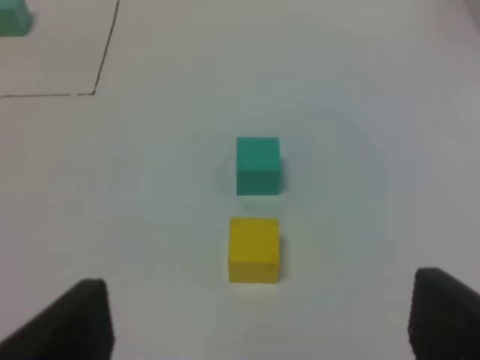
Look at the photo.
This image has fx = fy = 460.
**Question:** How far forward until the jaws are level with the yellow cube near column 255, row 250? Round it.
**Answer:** 21 cm

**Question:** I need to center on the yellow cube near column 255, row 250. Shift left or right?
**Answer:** right

